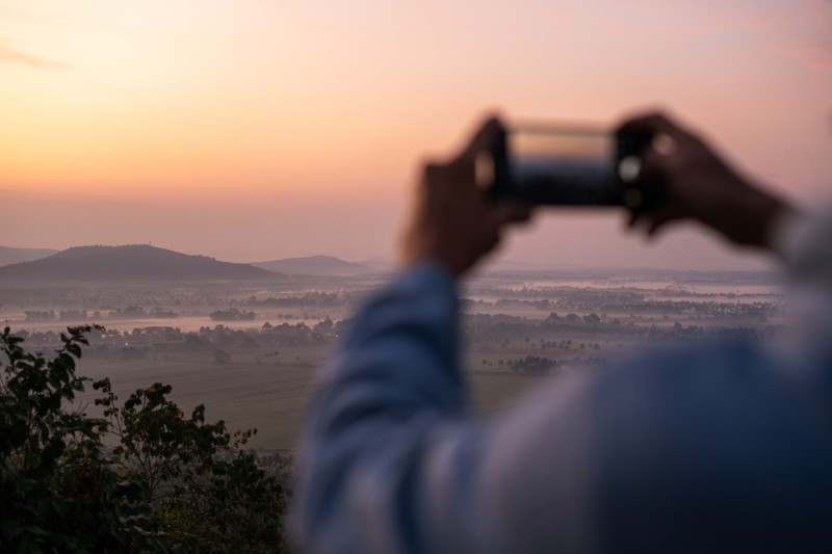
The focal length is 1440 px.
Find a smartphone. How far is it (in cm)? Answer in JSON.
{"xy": [569, 167], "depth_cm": 128.0}
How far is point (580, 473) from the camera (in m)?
0.834
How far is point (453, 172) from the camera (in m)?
1.135
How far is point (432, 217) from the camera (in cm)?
110.5
